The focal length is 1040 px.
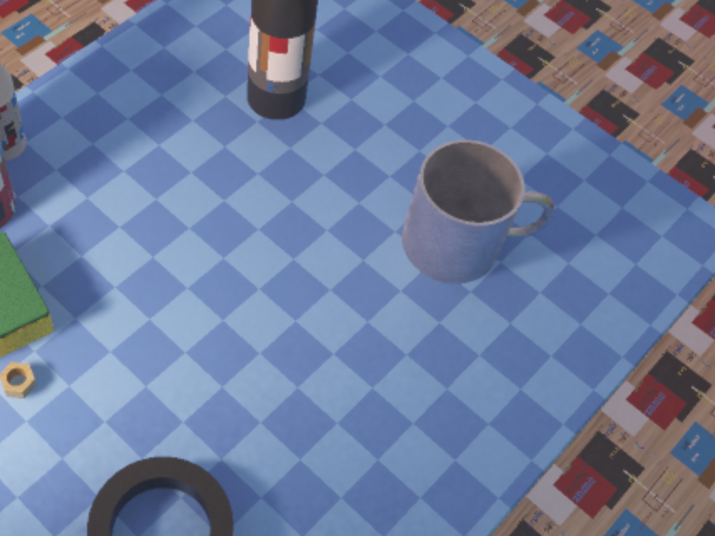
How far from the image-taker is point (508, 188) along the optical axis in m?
0.937

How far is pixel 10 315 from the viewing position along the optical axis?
845 mm

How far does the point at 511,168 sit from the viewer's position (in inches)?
36.22

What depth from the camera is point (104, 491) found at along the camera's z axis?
0.793 m

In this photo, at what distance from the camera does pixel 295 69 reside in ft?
3.204

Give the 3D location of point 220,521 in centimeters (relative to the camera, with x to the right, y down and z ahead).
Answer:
(-10.5, 19.3, 79.3)

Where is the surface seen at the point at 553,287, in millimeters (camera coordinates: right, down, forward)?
(178, 17, 970)

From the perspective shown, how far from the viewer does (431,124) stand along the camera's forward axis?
105.4 centimetres

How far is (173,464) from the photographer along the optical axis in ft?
2.661

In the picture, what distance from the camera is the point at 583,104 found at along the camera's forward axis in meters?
1.992

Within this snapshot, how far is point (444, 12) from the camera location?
2.078 meters
